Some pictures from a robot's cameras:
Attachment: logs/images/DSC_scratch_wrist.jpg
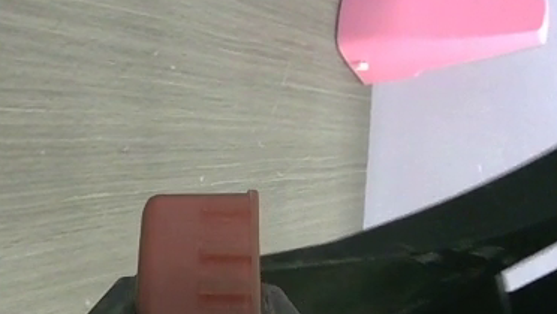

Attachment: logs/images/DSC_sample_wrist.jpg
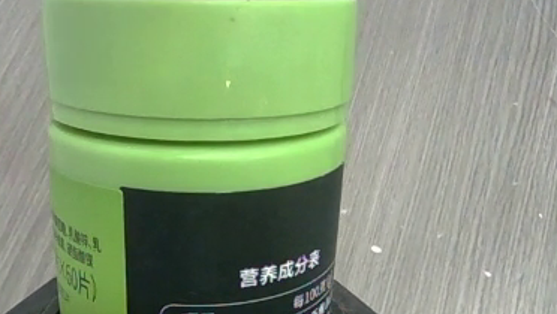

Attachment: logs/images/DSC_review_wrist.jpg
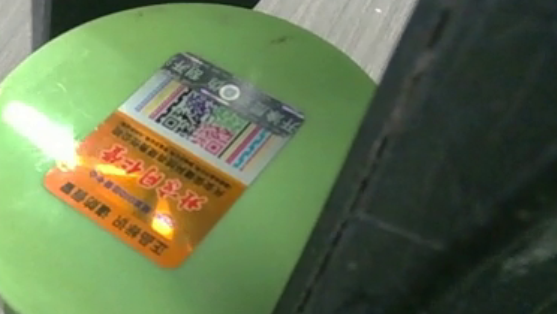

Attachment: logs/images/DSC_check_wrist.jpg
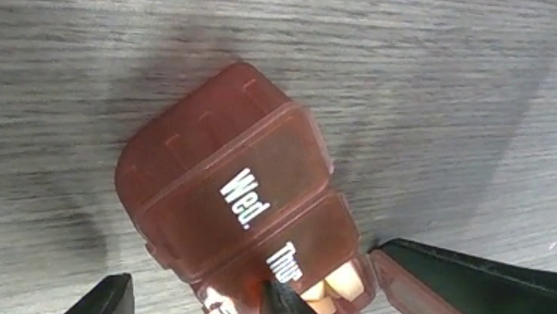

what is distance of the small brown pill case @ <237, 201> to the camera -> roughly 13 cm
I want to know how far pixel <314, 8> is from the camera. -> roughly 14 cm
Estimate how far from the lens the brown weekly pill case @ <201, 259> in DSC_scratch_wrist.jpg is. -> roughly 12 cm
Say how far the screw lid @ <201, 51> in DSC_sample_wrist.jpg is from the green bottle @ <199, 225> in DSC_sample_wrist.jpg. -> roughly 2 cm
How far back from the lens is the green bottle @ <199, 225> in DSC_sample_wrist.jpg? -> roughly 9 cm
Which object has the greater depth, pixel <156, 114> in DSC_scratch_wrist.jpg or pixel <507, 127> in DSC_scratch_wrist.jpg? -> pixel <507, 127> in DSC_scratch_wrist.jpg
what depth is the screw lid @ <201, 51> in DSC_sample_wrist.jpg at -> roughly 8 cm
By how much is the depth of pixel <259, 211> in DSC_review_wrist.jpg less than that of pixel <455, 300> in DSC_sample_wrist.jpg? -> 30 cm
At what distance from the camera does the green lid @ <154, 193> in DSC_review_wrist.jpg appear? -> roughly 6 cm
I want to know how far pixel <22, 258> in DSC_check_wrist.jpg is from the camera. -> roughly 13 cm
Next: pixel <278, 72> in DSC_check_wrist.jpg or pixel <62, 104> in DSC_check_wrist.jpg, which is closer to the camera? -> pixel <62, 104> in DSC_check_wrist.jpg
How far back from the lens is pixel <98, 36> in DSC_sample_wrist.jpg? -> roughly 8 cm
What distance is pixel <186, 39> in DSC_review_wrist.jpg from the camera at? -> roughly 8 cm
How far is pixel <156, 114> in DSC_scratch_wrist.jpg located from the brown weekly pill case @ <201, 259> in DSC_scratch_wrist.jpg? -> roughly 34 cm
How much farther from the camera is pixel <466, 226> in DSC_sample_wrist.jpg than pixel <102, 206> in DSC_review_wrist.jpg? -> 32 cm
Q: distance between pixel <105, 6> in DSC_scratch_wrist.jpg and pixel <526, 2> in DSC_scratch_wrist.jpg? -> roughly 45 cm
